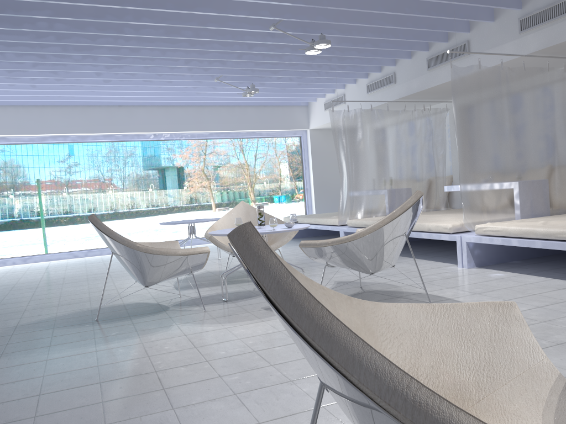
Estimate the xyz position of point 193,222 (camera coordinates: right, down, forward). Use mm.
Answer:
(-1108, 127, 6087)

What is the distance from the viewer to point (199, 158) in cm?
1042

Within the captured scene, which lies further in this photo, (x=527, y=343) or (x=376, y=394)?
(x=527, y=343)

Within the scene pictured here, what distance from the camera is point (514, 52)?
4987mm

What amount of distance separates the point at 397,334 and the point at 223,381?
1157 mm

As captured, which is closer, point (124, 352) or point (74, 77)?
point (124, 352)

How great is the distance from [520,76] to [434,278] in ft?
7.33

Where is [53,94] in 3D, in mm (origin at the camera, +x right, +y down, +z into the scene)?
(-3303, -1697, 7051)

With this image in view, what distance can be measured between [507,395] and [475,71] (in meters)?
4.03

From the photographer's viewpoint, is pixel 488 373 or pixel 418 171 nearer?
pixel 488 373

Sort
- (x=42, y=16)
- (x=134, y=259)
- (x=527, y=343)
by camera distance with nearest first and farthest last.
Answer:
(x=527, y=343) < (x=134, y=259) < (x=42, y=16)

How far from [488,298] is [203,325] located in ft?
6.20

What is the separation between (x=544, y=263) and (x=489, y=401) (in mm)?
3818

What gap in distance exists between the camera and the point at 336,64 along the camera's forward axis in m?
6.85

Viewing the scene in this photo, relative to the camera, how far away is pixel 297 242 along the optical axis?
788cm

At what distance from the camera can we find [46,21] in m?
4.49

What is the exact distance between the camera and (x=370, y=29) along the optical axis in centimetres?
542

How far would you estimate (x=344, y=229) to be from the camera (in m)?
6.44

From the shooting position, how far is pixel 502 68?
4.65m

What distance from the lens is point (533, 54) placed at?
16.1 feet

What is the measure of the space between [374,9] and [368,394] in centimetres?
462

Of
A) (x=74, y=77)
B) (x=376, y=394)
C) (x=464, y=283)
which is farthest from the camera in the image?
(x=74, y=77)

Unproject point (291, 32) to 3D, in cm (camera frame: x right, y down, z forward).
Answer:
(8, -185, 507)
